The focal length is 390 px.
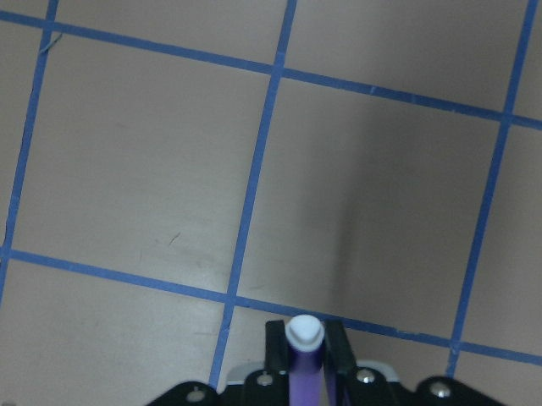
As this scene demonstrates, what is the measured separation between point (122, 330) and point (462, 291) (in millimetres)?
357

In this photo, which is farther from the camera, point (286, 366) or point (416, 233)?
point (416, 233)

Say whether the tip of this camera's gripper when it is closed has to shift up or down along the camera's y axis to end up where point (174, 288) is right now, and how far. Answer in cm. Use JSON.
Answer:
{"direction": "down", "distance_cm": 3.0}

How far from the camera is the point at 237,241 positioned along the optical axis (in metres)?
0.41

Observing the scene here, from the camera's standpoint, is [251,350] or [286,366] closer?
[286,366]

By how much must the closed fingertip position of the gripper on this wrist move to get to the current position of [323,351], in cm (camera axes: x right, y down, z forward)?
(0.5, -0.7, -2.4)

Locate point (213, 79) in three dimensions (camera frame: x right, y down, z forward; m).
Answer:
(-0.061, -0.129, 0.403)

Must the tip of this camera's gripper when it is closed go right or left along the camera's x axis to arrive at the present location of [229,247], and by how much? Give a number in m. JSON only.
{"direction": "left", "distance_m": 0.058}

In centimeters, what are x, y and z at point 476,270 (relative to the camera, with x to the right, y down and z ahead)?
(21.0, 6.8, 40.6)

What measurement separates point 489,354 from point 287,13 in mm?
410

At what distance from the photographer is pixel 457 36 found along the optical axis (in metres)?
0.40

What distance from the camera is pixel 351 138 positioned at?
403 millimetres

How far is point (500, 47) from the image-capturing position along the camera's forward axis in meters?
0.40

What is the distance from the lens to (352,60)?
40.1cm

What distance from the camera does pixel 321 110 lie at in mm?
403

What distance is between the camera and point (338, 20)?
15.74 inches

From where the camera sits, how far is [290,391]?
0.357 feet

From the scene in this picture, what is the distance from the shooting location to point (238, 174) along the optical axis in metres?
0.41

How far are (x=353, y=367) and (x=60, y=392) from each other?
41.5 centimetres

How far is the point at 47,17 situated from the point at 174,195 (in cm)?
22.7

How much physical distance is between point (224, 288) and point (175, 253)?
0.205 ft

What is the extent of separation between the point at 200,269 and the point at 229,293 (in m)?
0.04

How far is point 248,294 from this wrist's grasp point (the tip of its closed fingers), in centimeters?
25.4

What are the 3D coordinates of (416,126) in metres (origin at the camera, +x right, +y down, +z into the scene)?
(0.146, -0.080, 0.402)

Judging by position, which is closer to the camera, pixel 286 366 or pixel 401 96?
pixel 286 366
